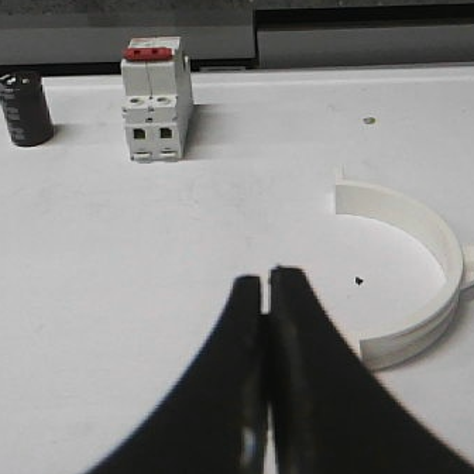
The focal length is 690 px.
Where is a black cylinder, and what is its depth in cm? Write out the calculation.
Position in the image: (21, 96)
Edges: (15, 72), (36, 145)
Apparent span = √((36 − 15)² + (145 − 72)²) = 76 px
True span ≈ 5.3 cm
Distance from the camera = focal length × true span / apparent span = 690 × 5.3 / 76 = 48.1 cm
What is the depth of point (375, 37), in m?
0.578
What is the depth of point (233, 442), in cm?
6.8
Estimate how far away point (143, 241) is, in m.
0.400
